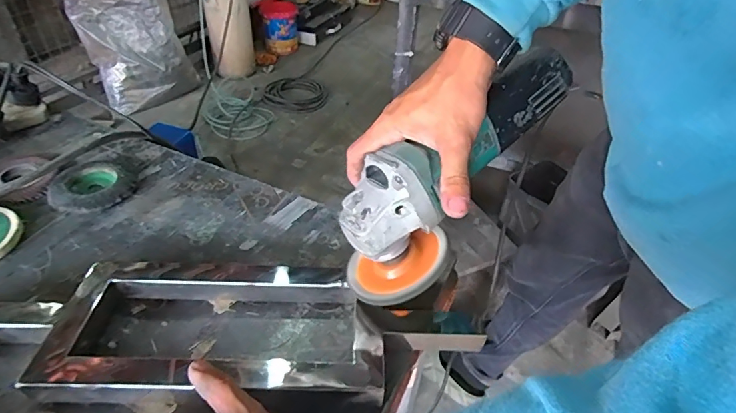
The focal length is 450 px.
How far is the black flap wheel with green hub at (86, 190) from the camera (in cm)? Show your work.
Endpoints: (46, 195), (137, 178)
True size ≈ 11.0 cm
Size in the image = √((137 − 46)² + (195 − 178)²) = 93 px
Depth = focal length × true size ÷ size in the image = 450 × 11.0 ÷ 93 = 53.2 cm
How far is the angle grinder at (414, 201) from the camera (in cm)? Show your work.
Endpoints: (542, 48), (369, 305)
True size ≈ 26.7 cm
Size in the image = √((542 − 369)² + (305 − 48)²) = 310 px
Depth = focal length × true size ÷ size in the image = 450 × 26.7 ÷ 310 = 38.8 cm
